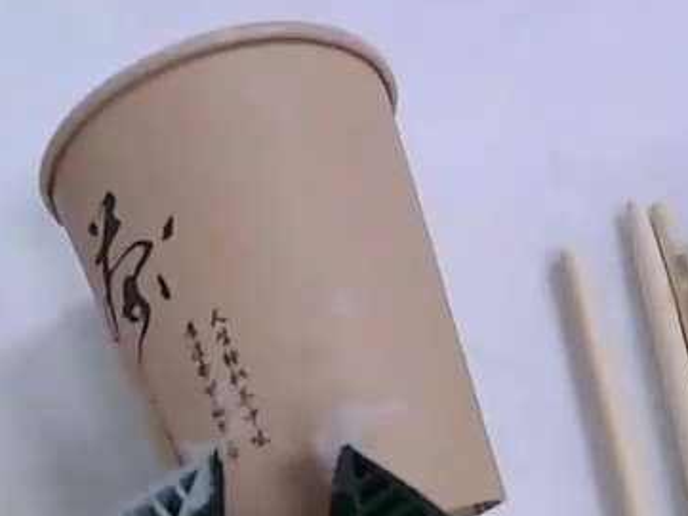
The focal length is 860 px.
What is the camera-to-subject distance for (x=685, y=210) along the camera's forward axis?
20.6cm

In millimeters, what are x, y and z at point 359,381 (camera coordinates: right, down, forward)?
(3, 20, 140)

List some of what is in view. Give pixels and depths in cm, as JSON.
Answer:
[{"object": "tan paper cup", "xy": [262, 269], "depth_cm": 14.3}]

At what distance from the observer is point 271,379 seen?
139 millimetres

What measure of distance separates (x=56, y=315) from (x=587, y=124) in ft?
0.468

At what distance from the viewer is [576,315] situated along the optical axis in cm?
19.7

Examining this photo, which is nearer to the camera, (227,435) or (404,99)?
(227,435)

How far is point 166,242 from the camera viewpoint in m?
0.147

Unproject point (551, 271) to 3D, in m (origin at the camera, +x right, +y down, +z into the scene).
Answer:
(0.048, 0.003, 0.203)

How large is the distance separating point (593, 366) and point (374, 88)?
0.254ft

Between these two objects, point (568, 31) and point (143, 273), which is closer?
point (143, 273)

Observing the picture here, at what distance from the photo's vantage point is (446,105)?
0.232 m

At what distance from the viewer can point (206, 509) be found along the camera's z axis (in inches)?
4.58

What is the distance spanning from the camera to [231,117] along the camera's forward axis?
0.149 meters

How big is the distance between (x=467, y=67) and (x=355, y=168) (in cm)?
9.4

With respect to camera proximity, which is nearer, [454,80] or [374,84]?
[374,84]

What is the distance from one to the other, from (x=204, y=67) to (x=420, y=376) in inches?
2.54

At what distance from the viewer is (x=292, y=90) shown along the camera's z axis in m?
0.153
